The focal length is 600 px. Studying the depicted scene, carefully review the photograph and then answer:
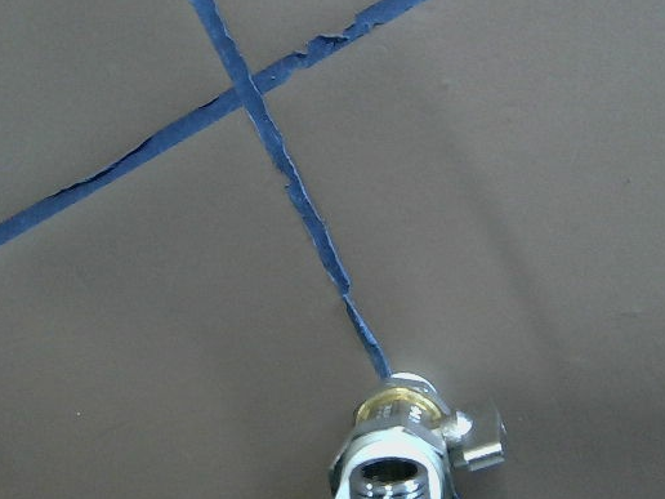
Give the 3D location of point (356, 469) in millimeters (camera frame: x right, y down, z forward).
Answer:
(7, 69, 187)

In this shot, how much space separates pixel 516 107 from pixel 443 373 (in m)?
0.122

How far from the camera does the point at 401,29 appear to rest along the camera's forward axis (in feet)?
0.855

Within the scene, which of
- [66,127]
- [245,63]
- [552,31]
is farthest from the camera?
[66,127]

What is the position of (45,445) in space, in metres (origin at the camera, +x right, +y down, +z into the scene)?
(-0.150, 0.103, 0.315)

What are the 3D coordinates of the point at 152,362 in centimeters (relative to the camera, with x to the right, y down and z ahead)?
(-8.9, 5.6, 29.9)

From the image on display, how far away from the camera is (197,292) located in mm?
291

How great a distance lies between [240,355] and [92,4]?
183 mm

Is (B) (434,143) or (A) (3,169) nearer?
(B) (434,143)

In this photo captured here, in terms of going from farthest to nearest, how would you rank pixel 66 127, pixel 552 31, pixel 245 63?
1. pixel 66 127
2. pixel 245 63
3. pixel 552 31

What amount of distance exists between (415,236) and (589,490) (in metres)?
0.136

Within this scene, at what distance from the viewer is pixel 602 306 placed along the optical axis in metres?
0.255

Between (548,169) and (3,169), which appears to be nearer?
(548,169)

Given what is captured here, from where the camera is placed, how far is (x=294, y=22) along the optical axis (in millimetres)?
270

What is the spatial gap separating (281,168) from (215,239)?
0.047 metres

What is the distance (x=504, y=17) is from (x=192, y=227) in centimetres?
17.0

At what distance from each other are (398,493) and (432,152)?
0.147 meters

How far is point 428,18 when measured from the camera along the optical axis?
0.258 m

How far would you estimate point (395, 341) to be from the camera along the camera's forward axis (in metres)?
0.274

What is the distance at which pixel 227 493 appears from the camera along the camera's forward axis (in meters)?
0.298

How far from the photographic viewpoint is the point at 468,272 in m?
0.265

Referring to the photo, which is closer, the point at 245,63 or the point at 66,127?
the point at 245,63

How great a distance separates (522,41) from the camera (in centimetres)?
25.1
